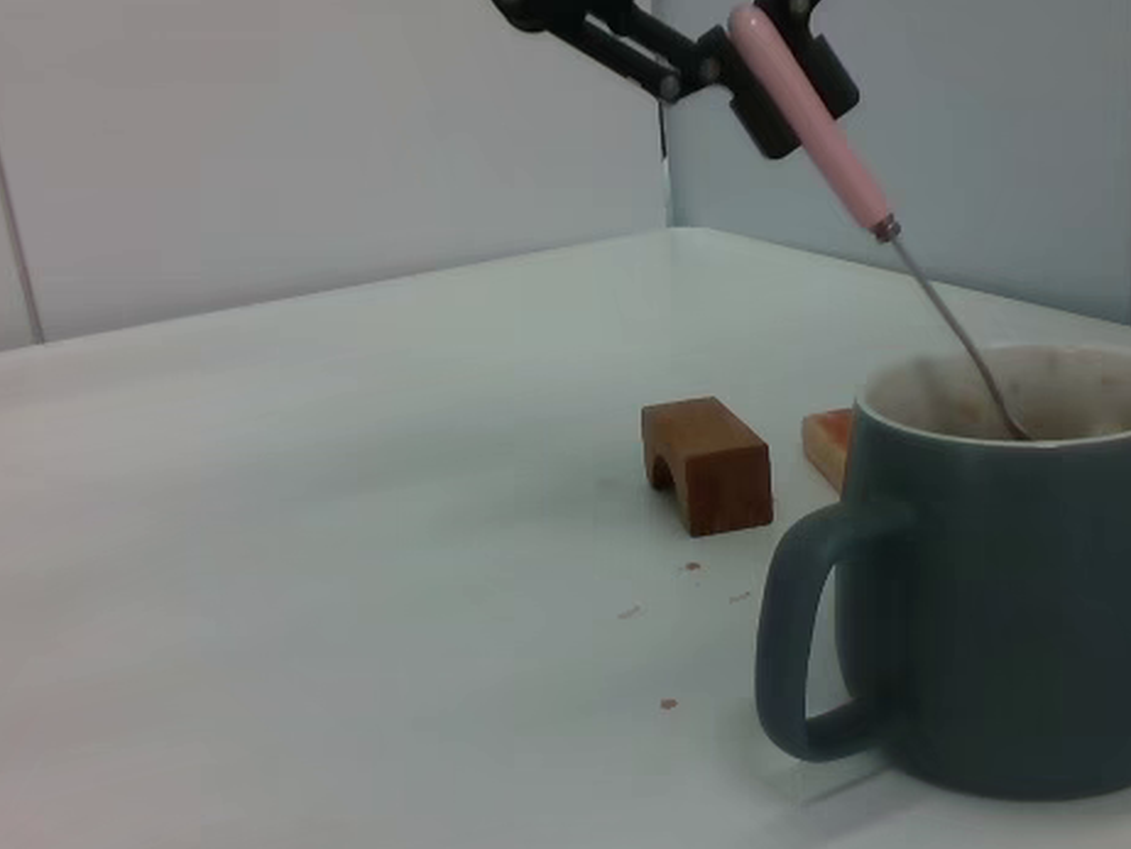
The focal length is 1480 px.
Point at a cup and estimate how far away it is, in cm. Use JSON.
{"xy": [1031, 590], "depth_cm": 32.2}
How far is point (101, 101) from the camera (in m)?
0.822
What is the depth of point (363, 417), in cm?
66.2
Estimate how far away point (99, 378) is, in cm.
74.9
